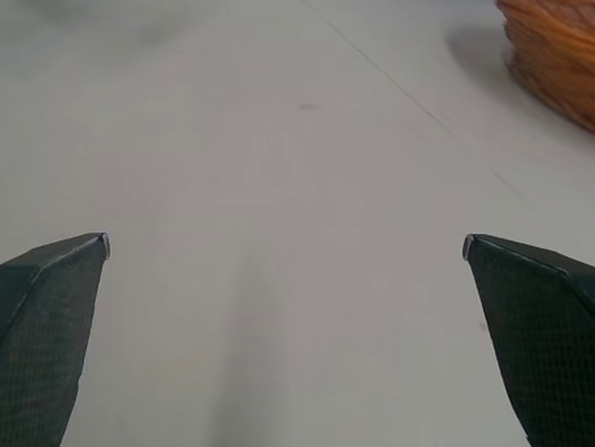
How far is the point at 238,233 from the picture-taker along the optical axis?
231mm

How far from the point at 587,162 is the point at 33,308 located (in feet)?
1.286

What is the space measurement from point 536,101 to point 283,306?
12.62 inches

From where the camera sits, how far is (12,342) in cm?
6.1

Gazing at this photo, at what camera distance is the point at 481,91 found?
421 millimetres

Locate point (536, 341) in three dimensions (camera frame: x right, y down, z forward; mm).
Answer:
(36, 18, 82)

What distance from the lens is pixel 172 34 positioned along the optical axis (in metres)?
0.359

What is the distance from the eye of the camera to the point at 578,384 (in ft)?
0.239

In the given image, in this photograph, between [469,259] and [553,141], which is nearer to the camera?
[469,259]

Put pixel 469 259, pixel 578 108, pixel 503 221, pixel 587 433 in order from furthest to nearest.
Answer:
pixel 578 108
pixel 503 221
pixel 469 259
pixel 587 433

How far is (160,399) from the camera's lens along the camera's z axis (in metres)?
0.167

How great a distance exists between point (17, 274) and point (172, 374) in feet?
0.376

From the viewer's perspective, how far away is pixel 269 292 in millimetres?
212

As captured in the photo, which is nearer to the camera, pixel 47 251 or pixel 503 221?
pixel 47 251

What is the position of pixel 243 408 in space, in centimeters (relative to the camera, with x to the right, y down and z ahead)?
(-1.8, 6.2, 17.4)

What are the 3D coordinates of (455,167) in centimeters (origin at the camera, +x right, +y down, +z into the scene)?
(9.6, -3.5, 32.7)

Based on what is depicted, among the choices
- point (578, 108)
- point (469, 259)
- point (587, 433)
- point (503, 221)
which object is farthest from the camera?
point (578, 108)

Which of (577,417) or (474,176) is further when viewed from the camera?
(474,176)

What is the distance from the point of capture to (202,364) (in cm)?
18.0

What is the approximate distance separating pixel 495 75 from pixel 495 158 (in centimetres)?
13.6

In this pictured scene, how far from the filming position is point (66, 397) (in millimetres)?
79

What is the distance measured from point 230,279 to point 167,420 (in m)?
0.064
